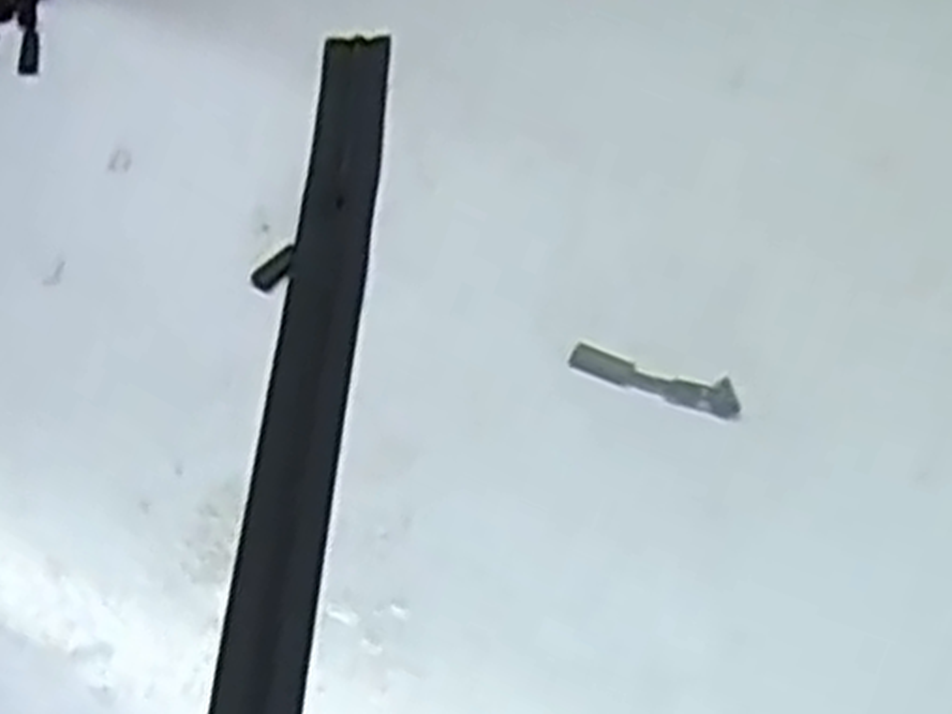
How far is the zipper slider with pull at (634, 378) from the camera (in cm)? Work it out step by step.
Endpoints: (570, 354), (741, 404)
Real size ≈ 6.8 cm
Size in pixels = √((741 − 570)² + (404 − 354)²) = 178 px
Focal length ≈ 1310 px
Distance = focal length × real size / size in pixels = 1310 × 6.8 / 178 = 50.0 cm
